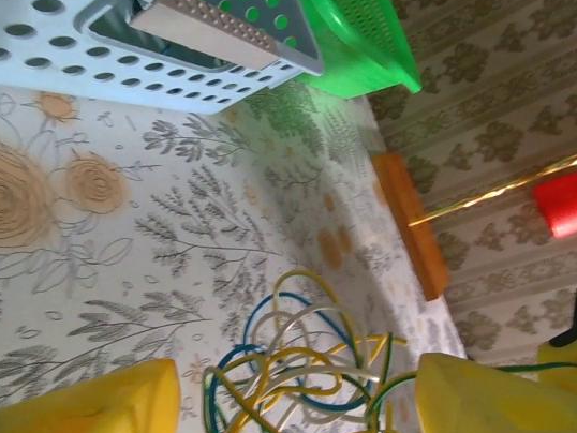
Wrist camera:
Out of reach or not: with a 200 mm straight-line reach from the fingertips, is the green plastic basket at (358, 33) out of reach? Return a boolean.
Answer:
true
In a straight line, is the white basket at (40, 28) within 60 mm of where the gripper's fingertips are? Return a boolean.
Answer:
false
